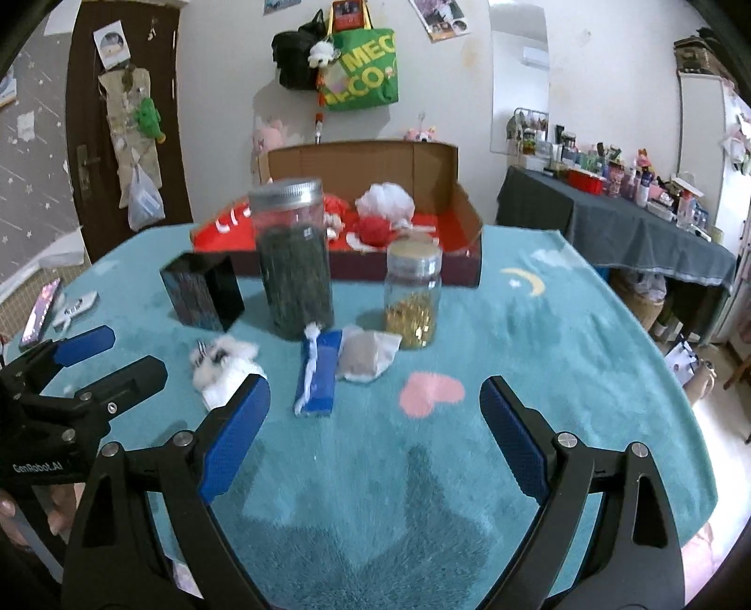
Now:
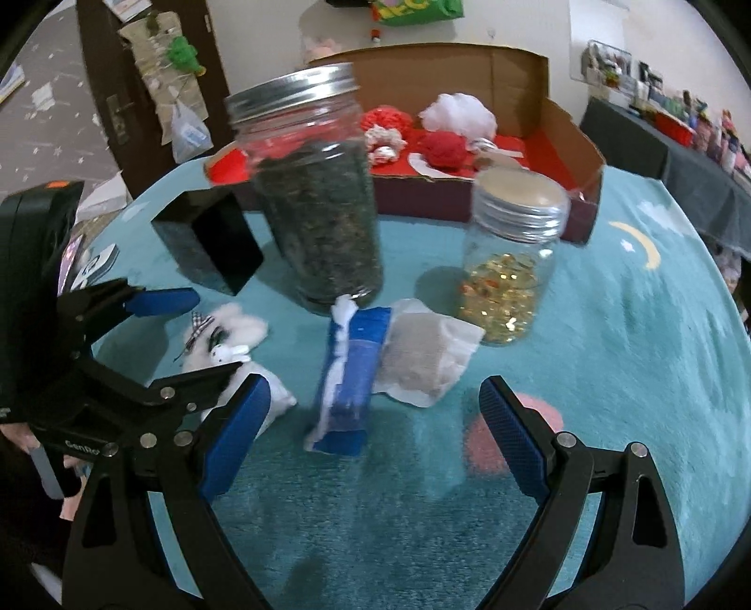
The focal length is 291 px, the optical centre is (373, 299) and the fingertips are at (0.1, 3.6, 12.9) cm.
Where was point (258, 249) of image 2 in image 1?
[241, 300]
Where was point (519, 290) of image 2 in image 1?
[422, 313]
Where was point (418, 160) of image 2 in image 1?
[353, 238]
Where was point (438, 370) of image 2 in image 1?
[375, 362]
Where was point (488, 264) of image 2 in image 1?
[401, 301]
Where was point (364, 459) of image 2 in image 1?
[335, 416]
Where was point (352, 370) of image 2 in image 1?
[322, 363]
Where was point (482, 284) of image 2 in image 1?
[396, 309]
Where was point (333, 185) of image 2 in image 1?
[308, 254]
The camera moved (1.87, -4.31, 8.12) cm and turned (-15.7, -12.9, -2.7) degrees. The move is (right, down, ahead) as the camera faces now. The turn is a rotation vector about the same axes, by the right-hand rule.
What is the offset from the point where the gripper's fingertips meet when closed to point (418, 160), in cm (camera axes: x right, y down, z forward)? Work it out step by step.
Match in image 1: (353, 238)
Lens distortion: too large to triangulate
Depth ≈ 29.1 cm
Right of the camera ≈ 5.0 cm
Down from the camera ≈ -15.4 cm
From the fingertips = (right, down, depth) - fingertips = (5.0, -15.4, 29.1) - (0.1, 3.6, 12.9) = (4.9, -19.0, 16.2) cm
Would the fingertips close on that exact spot? no
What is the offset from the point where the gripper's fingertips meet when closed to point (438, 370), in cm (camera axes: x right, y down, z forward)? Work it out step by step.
Match in image 1: (375, 362)
Lens distortion: small
Without the rotation = (375, 362) rotated by (15.7, 12.9, 2.7) degrees = (440, 283)
Disparity in y = 283 - 370 = -87 px
Pixels from centre = 283 - 299 = -16 px
Depth = (focal length × move down - pixels from centre × move ahead) / disparity = (291 × (-4.31) - (-16) × 8.12) / (-87) = (-1254.21 - (-129.92)) / (-87) = -1124.29 / (-87) = 12.9 cm
Right of the camera ≈ 3.0 cm
Down from the camera ≈ 3.3 cm
From the fingertips = (right, down, depth) - fingertips = (3.0, 3.3, 12.9) - (0.1, 3.6, 12.9) = (2.9, -0.3, 0.0) cm
Would the fingertips close on that exact spot? maybe
